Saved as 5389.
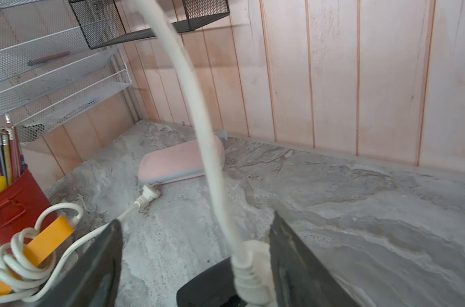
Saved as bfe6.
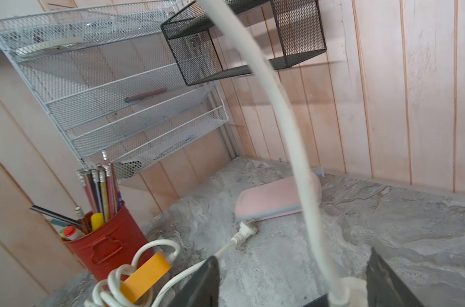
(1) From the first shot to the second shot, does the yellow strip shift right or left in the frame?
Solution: right
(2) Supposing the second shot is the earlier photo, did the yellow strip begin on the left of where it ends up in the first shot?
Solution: no
